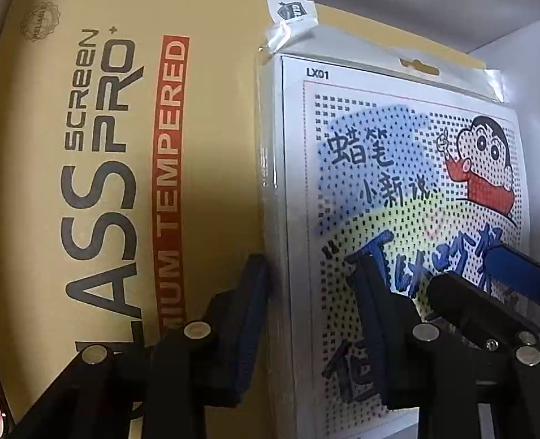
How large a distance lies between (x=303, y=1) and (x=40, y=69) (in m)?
0.123

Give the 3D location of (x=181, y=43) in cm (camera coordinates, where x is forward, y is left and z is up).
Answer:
(12.5, 3.8, 6.9)

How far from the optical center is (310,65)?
0.129m

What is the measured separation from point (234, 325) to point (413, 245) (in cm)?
8.6

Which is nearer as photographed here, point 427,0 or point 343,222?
point 343,222

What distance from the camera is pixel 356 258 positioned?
128 mm

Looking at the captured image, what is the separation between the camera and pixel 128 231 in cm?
12.0

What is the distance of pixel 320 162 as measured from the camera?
0.416ft

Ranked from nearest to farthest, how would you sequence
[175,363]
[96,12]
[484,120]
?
[175,363], [96,12], [484,120]

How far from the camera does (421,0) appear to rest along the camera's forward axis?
15.7cm

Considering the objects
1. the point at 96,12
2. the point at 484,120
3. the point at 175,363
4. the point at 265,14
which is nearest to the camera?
the point at 175,363

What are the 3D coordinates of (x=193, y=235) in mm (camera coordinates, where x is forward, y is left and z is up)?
(127, 28, -6)

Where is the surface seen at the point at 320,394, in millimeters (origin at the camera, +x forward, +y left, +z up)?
(123, -18, -69)

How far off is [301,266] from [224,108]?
67 millimetres

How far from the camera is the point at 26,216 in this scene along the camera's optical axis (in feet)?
0.352

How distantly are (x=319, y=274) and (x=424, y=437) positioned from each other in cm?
7.5

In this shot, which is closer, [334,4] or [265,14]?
[265,14]

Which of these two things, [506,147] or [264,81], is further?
[506,147]

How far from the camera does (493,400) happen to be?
0.209ft

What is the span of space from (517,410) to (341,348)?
7.5cm

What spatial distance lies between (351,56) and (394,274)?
9.5 centimetres

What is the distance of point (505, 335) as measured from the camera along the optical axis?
0.277ft

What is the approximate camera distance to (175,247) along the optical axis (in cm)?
12.5
